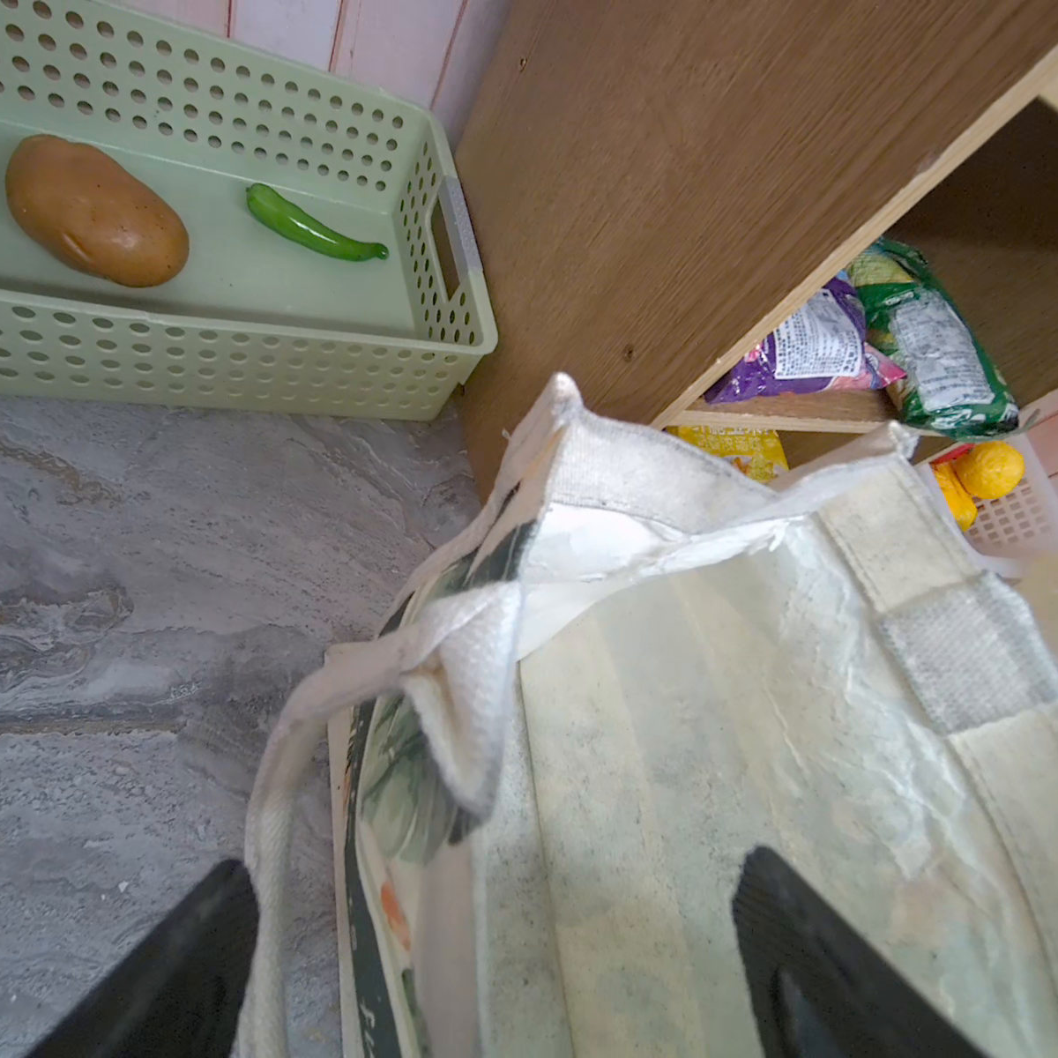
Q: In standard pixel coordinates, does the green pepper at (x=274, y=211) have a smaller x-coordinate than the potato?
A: no
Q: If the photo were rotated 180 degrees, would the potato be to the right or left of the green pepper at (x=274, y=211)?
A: right
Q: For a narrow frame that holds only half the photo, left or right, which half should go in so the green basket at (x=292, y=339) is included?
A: left
